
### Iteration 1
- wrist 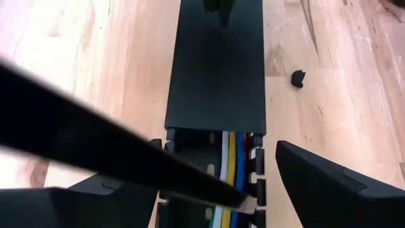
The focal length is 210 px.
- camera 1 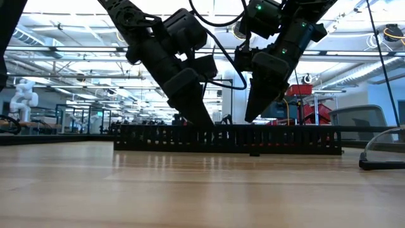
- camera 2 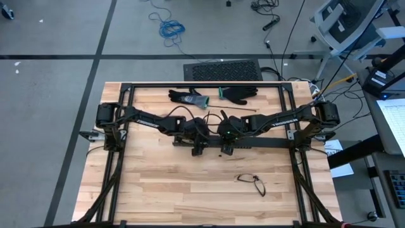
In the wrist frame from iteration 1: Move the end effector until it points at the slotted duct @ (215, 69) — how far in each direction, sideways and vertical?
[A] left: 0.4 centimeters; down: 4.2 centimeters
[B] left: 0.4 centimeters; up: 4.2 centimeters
[B]

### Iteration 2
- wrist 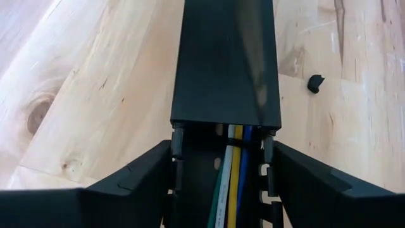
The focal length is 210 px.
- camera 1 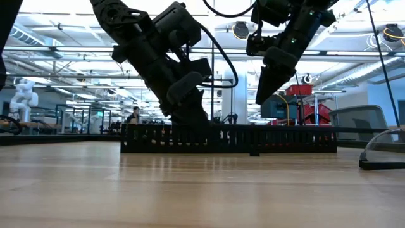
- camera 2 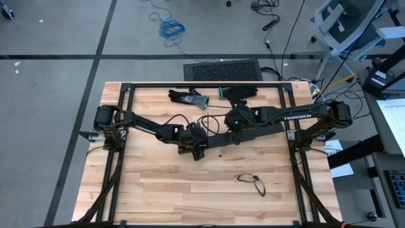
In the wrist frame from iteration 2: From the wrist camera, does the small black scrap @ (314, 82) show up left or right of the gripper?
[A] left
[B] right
[B]
